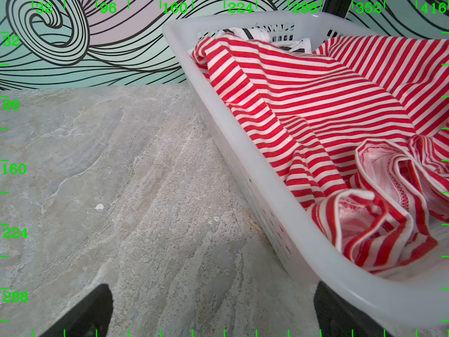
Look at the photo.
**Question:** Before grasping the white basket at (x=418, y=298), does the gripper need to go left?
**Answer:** no

